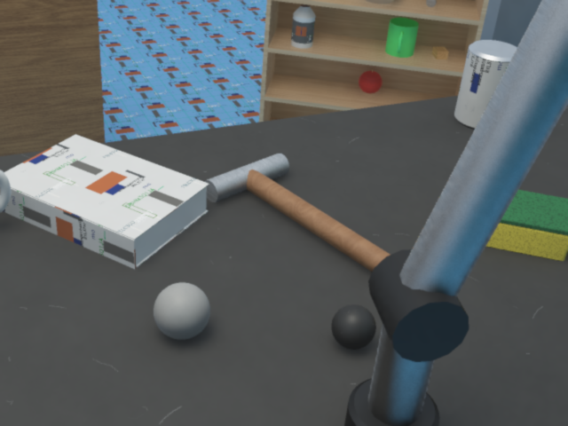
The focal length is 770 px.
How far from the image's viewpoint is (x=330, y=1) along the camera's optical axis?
2.23 metres

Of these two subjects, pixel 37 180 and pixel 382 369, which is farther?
pixel 37 180

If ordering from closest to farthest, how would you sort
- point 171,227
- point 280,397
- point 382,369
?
point 382,369 → point 280,397 → point 171,227

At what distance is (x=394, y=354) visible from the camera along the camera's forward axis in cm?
54.3

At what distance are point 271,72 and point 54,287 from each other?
1.83m

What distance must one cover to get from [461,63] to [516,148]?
6.424 ft

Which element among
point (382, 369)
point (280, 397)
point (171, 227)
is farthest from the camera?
point (171, 227)

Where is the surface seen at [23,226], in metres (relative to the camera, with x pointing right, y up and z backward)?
(-0.274, -0.014, -0.813)

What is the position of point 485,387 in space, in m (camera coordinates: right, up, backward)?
(0.173, -0.150, -0.667)

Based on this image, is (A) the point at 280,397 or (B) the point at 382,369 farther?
(A) the point at 280,397

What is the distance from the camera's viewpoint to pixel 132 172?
2.797 feet

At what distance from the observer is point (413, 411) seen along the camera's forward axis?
1.871ft

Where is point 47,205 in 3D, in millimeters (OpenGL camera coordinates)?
(-242, 8, -790)

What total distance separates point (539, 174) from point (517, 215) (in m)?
0.19

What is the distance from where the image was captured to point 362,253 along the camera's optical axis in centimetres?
78.5

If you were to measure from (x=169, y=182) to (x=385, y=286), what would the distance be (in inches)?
14.77

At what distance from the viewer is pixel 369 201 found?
0.91 metres

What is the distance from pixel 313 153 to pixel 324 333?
343mm

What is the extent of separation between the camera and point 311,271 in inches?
30.98

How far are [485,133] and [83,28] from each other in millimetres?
1783

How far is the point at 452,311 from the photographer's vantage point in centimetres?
50.7

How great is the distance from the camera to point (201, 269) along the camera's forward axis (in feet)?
2.54

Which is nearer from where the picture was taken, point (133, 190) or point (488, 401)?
point (488, 401)
